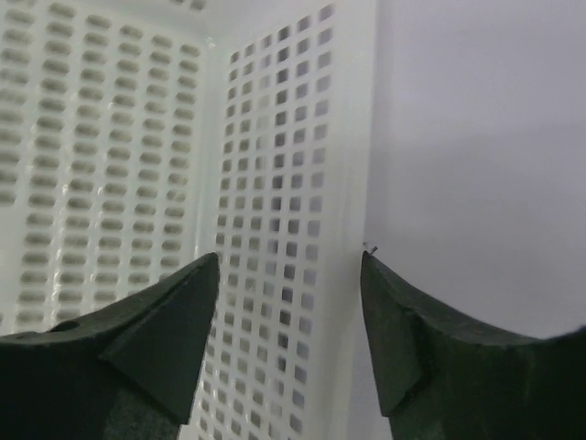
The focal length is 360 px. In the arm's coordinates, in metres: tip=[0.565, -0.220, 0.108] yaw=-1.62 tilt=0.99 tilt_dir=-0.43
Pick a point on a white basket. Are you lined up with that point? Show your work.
White basket: pixel (275, 229)
Spot straight below the gripper: (262, 257)
Gap right in the image ≈ 0.005 m
Gap up in the image ≈ 0.013 m
Image right, in the arm's axes = (cos(yaw), sin(yaw)) = (cos(-1.62), sin(-1.62)) = (-0.049, -0.999)
Image up, in the arm's axes = (-sin(yaw), cos(yaw)) = (0.999, -0.049)
Move = gap right × image right + gap up × image up = 0.005 × (-0.049, -0.999) + 0.013 × (0.999, -0.049) = (0.013, -0.006) m
Goal = tip + move = (0.565, -0.220) + (0.013, -0.006) = (0.578, -0.226) m
Length of the move = √(0.013² + (-0.006)²) = 0.014 m
Lined up (within 0.02 m)? 0.014 < 0.02, so yes
